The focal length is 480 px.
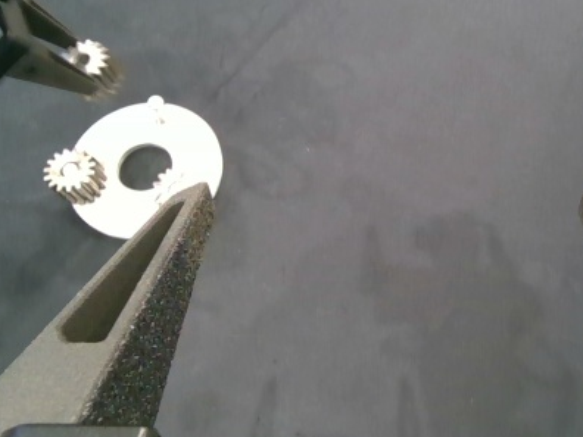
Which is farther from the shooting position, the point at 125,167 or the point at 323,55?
the point at 323,55

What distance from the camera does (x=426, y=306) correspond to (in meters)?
0.40

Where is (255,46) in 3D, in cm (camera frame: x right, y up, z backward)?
(-3.6, 18.2, -51.2)

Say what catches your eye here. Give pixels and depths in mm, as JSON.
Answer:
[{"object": "bare pin", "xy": [158, 103], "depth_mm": 464}, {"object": "held gear", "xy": [93, 61], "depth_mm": 384}]

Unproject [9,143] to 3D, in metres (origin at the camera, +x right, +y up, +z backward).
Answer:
(-0.261, 0.071, -0.483)

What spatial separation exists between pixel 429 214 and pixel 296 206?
121 millimetres

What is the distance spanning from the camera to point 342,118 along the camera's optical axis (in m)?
0.47

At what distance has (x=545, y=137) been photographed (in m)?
0.45

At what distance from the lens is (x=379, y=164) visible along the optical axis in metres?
0.45

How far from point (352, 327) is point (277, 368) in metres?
0.07

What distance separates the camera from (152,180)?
0.46 metres

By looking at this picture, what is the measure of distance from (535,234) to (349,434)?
23.8 cm

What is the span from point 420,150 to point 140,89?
28.5cm

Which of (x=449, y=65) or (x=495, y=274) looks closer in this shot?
(x=495, y=274)

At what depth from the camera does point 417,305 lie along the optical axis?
0.40 metres

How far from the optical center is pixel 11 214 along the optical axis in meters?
0.46

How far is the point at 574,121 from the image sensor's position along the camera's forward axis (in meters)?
0.45

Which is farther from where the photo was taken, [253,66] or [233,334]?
[253,66]
